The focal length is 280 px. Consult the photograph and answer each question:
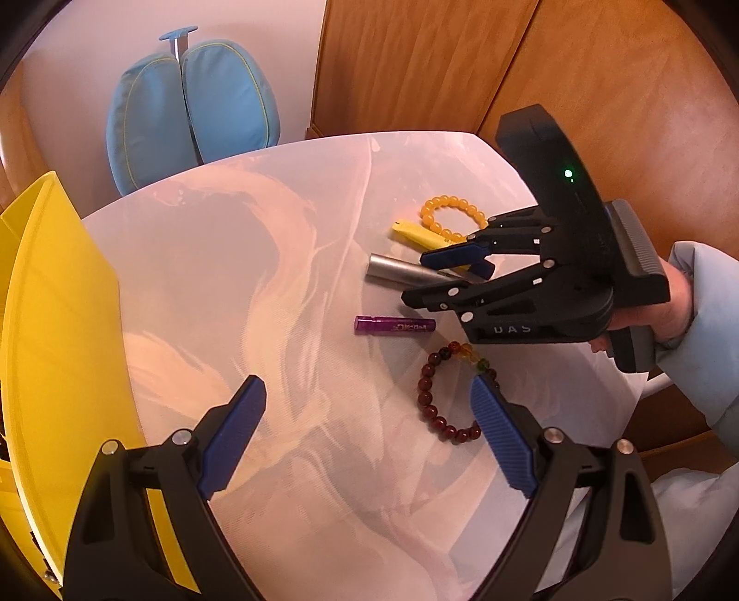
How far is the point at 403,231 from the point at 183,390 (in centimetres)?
21.8

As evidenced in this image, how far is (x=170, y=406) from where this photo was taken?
0.147 metres

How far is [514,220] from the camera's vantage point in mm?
185

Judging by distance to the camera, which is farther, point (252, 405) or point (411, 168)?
point (411, 168)

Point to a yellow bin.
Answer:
(51, 333)

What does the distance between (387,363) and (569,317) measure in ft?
0.405

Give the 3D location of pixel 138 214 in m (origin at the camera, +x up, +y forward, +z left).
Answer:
(0.092, 0.212, 0.237)

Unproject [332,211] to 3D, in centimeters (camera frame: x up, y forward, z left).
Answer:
(8.4, 25.3, 3.2)

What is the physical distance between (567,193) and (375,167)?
0.834ft

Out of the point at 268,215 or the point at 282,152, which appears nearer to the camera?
the point at 268,215

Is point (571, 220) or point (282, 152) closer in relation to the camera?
point (571, 220)

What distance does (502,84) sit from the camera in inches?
13.40

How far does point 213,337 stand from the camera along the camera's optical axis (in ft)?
0.583

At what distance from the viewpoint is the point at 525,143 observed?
0.258 ft

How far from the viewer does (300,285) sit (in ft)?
0.690

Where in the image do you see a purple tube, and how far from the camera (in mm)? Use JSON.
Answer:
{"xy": [395, 325], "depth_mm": 202}

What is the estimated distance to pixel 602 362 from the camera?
23.3cm

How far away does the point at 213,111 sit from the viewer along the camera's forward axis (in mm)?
476

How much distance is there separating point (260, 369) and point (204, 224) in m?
0.146

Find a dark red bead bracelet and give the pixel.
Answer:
(451, 393)
